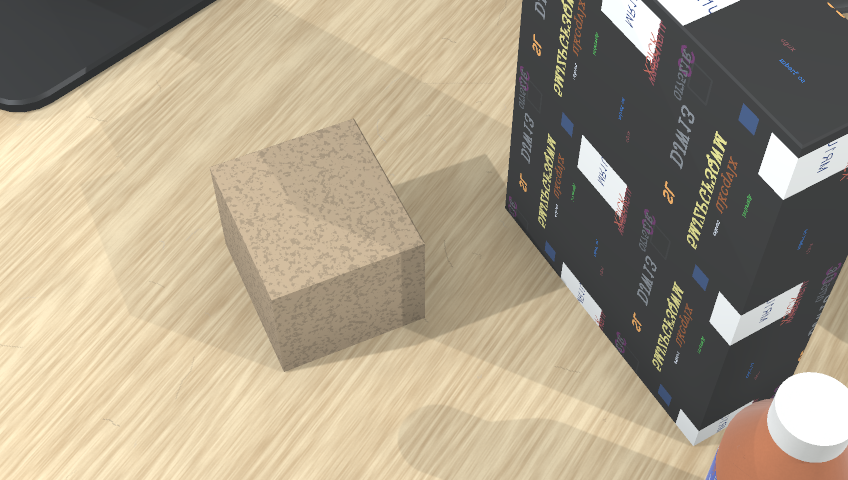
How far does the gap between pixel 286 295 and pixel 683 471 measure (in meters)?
0.198

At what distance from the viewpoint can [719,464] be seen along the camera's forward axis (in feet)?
1.625

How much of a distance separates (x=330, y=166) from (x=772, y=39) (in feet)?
0.768

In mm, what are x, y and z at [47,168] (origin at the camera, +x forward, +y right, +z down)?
(694, -204, -39)

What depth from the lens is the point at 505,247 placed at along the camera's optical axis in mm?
662

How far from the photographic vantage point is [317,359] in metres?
0.622

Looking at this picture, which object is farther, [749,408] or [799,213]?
[749,408]

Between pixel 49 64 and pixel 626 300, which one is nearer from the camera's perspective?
pixel 626 300

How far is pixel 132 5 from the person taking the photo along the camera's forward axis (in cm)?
75.5

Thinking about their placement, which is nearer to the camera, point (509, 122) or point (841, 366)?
point (841, 366)

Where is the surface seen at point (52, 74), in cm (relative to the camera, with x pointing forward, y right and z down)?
(72.1, -20.9, -9.3)

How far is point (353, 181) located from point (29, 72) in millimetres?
232

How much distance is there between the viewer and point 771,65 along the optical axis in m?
0.445

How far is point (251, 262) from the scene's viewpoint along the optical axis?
0.588 metres

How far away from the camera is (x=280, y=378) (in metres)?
0.616

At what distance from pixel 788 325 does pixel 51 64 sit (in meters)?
0.431

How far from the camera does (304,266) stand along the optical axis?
1.892 ft

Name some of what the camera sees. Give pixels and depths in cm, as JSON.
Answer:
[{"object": "box", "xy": [321, 243], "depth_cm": 58.4}]
